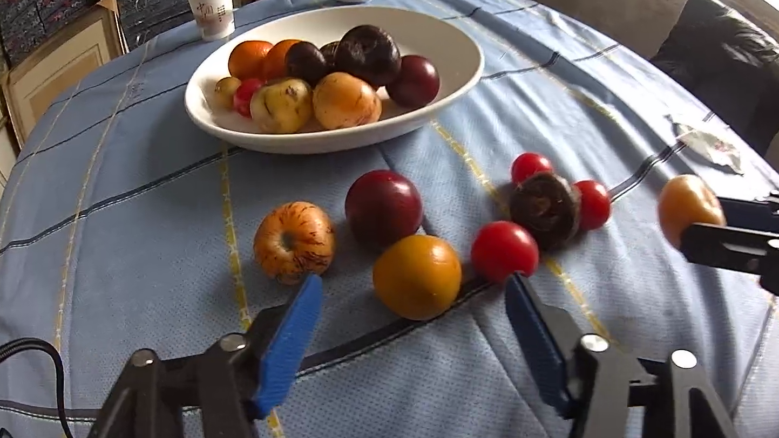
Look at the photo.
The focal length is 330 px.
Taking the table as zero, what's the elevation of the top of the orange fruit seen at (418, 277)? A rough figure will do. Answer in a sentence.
Measured up from the table, the highest point of the orange fruit seen at (418, 277) is at 32mm.

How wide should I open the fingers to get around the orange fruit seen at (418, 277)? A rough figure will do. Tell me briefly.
In reality, the orange fruit seen at (418, 277) is 36mm wide.

